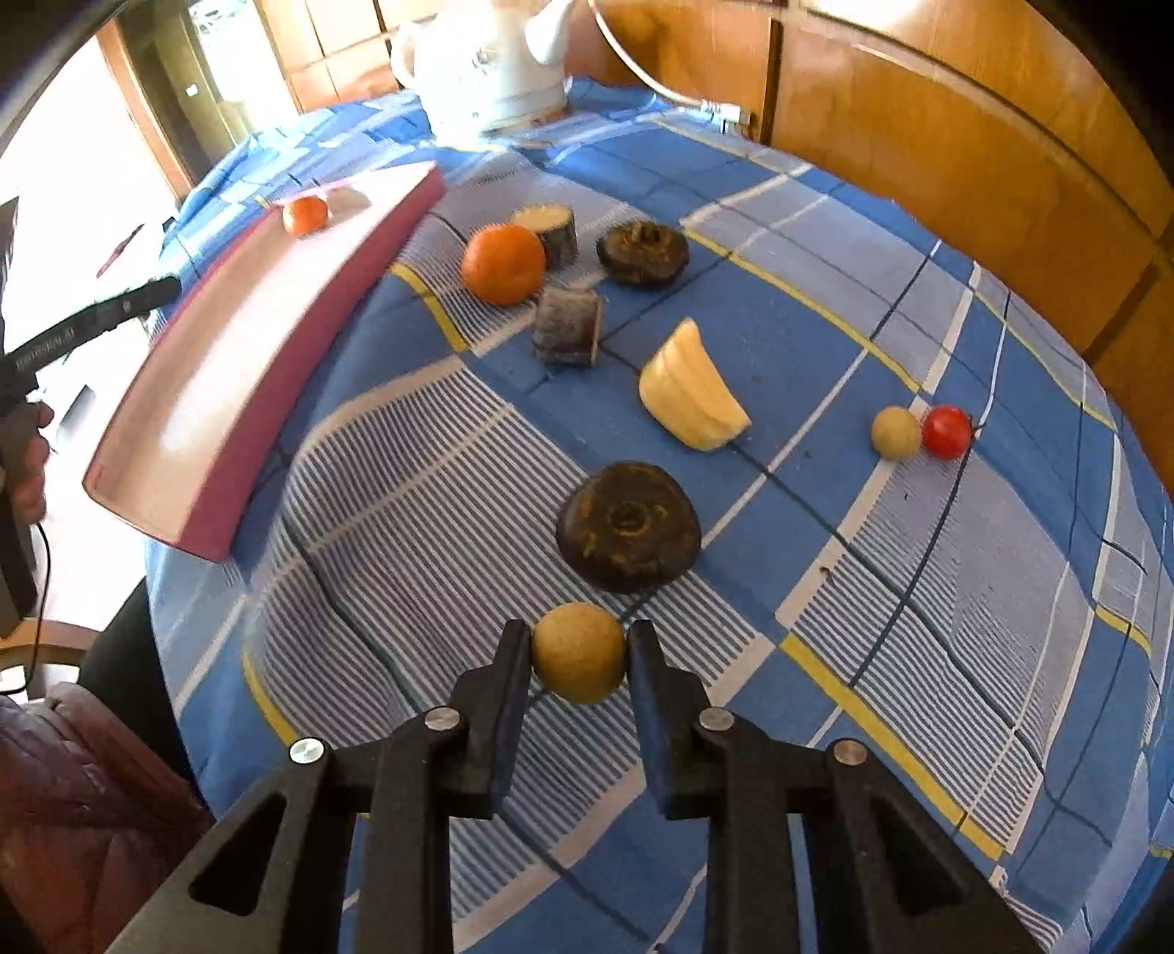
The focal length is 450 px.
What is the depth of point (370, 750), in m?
0.071
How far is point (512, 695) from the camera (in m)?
0.088
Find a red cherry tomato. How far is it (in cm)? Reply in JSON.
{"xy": [947, 432], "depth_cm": 15.1}
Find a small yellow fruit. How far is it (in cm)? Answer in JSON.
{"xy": [577, 647], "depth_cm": 10.9}
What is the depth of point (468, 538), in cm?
16.2
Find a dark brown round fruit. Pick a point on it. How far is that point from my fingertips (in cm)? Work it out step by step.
Where the fingertips would meet: pixel (581, 637), depth ≈ 12.9 cm
Dark brown round fruit: pixel (629, 531), depth ≈ 13.7 cm
Ahead = object depth − fingertip depth = 13.7 − 12.9 = 0.8 cm
Right of the fingertips ≈ 1.5 cm
Down from the fingertips ≈ -3.1 cm
Total distance = √(ahead² + right² + down²) = √(0.8² + 1.5² + (-3.1)²) = 3.5 cm
